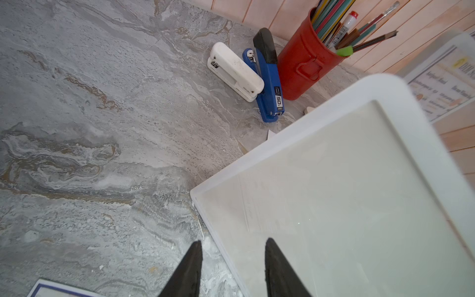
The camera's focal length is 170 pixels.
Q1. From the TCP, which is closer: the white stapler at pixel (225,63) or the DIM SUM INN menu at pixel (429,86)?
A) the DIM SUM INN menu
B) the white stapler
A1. B

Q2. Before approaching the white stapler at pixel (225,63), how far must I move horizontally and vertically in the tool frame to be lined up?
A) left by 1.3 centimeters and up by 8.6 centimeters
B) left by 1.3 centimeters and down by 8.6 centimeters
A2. A

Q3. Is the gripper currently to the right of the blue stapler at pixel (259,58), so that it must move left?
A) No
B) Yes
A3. A

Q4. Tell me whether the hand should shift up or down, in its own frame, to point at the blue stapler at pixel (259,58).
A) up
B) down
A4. A

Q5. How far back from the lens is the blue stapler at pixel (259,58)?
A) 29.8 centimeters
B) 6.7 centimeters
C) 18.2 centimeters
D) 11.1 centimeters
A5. A

